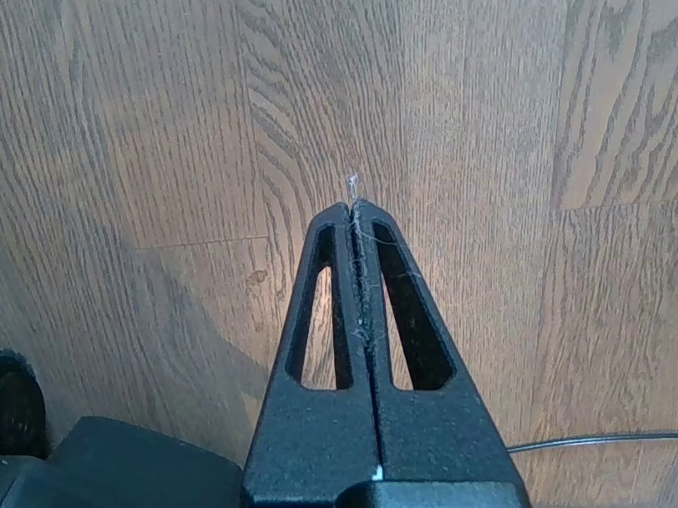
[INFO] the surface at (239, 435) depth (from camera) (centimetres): 57.1
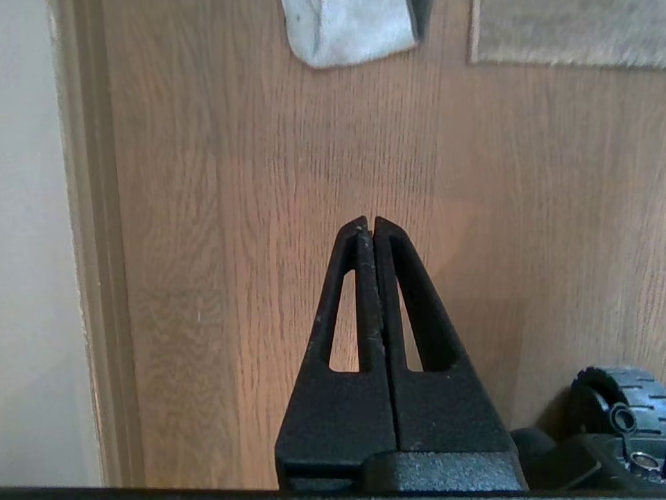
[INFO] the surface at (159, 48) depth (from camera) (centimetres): 49.4
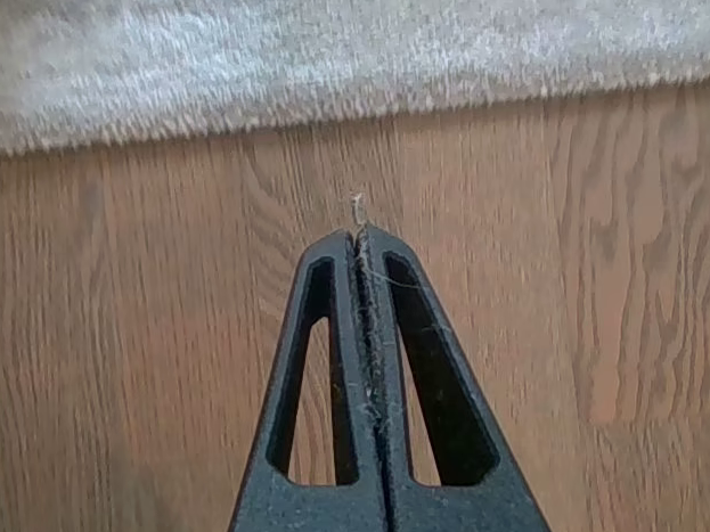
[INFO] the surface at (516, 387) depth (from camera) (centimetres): 60.0
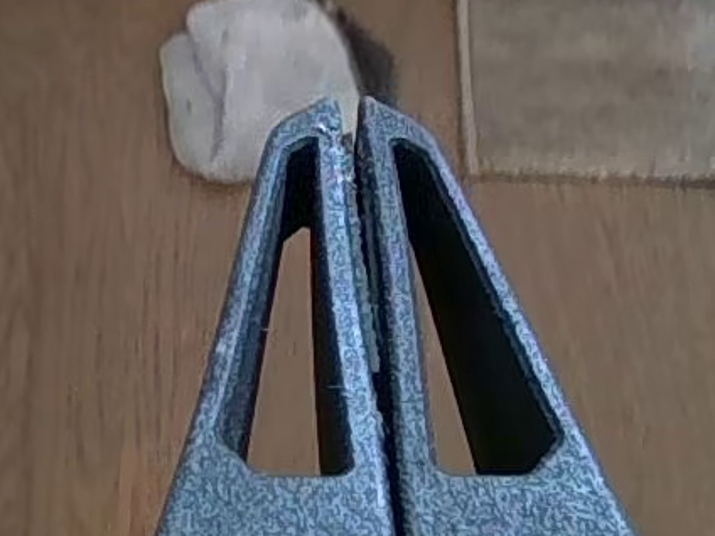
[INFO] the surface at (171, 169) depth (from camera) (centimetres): 72.5
